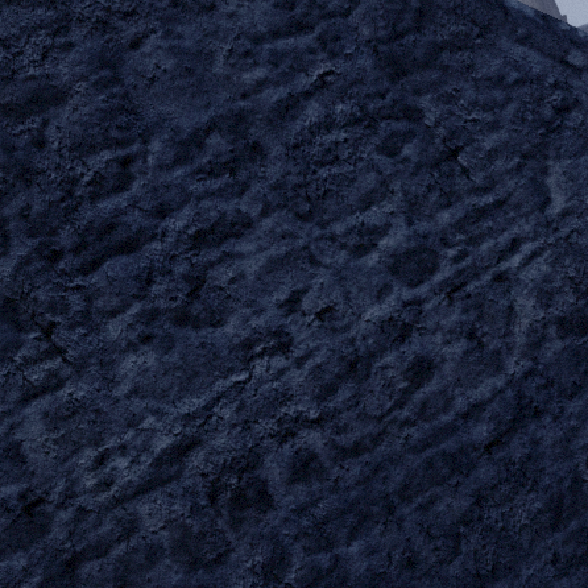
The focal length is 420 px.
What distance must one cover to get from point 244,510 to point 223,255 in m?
1.06

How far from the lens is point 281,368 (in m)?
1.85

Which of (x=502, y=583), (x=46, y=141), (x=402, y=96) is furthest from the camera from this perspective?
(x=502, y=583)

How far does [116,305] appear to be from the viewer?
1768 millimetres

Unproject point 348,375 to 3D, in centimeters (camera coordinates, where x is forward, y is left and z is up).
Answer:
(188, -25, -35)

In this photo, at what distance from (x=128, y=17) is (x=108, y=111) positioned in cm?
41

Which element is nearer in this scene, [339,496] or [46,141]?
[46,141]

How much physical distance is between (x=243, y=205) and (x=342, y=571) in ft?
5.34

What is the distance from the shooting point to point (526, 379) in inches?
77.8

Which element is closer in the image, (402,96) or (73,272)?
(73,272)

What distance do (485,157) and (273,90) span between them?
1.05 meters

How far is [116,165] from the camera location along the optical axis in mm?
1749

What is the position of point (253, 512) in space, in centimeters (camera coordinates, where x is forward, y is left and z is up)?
(187, 16, -90)

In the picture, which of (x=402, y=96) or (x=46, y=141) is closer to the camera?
(x=46, y=141)

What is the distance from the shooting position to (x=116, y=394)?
1780 millimetres

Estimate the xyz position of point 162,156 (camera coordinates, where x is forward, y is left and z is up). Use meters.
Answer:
(1.77, 0.54, 0.58)

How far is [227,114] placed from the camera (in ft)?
5.86

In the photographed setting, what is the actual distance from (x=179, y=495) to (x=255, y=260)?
3.26 feet

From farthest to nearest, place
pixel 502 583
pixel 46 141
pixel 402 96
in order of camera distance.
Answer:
pixel 502 583 → pixel 402 96 → pixel 46 141

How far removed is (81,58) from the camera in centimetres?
172

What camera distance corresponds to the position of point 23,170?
1716 mm

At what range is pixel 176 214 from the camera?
5.84 ft

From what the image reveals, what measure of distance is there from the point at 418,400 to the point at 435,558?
0.70 meters
